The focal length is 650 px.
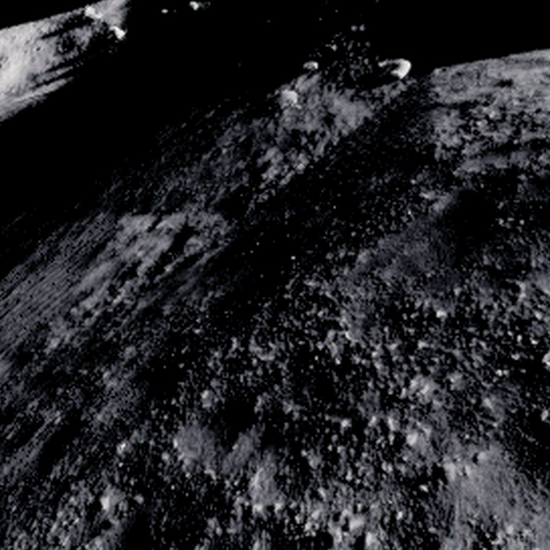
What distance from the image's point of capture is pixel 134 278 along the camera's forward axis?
33.7ft

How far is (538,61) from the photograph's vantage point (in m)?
10.7

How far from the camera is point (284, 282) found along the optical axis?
6516mm

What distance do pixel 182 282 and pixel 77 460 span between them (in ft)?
12.5

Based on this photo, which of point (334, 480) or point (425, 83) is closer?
point (334, 480)

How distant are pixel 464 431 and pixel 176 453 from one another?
7.09ft

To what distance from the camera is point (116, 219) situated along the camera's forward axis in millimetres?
13857

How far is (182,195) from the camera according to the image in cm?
1319

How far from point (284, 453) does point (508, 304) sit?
1.79 m

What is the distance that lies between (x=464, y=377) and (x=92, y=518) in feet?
8.67

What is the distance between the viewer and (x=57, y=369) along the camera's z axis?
8035 mm

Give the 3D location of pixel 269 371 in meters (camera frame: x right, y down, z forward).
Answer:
(-0.01, 0.74, 5.03)

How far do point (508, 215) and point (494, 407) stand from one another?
2406 mm

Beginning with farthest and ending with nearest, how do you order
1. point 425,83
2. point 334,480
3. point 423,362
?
point 425,83, point 423,362, point 334,480

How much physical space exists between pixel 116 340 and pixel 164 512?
3.93 m

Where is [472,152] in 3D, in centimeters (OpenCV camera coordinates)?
(224, -137, 706)

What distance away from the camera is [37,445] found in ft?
20.1

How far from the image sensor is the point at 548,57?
35.4ft

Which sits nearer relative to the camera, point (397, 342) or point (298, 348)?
point (397, 342)

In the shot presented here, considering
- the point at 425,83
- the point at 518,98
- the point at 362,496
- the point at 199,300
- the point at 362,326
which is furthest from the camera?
the point at 425,83

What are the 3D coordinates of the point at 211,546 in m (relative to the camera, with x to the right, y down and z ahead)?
(-0.33, 1.53, 3.69)

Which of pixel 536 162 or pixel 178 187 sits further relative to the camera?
pixel 178 187

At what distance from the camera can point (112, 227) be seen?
1341 centimetres
